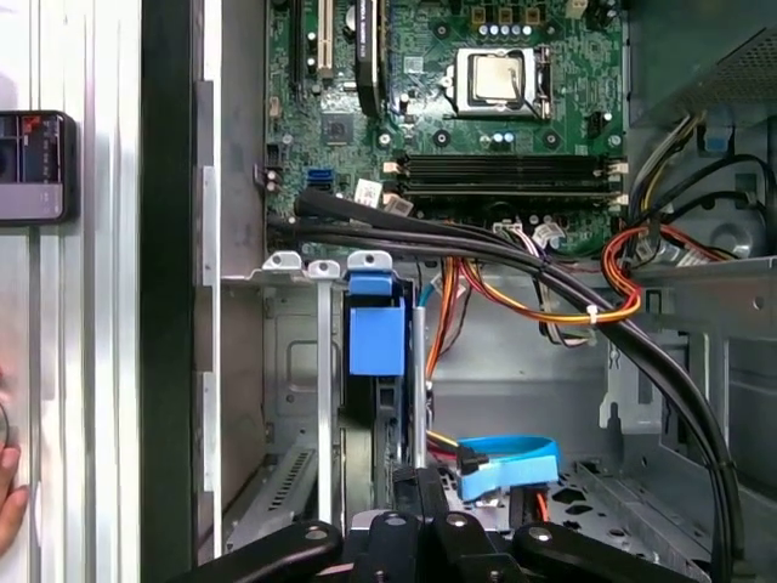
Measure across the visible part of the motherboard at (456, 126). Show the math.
Actual span ≈ 24.3 cm
Edges: (267, 126), (623, 126)
Span in pixels = 623 - 267 = 356 px
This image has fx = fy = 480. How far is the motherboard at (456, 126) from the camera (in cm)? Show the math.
Depth = focal length * actual span / span in pixels = 480 * 24.3 / 356 = 32.8 cm
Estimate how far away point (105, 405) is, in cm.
34.3
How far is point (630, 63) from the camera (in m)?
0.335
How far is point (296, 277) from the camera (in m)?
0.206
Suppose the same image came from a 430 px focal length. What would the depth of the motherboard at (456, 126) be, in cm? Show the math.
Depth = focal length * actual span / span in pixels = 430 * 24.3 / 356 = 29.4 cm
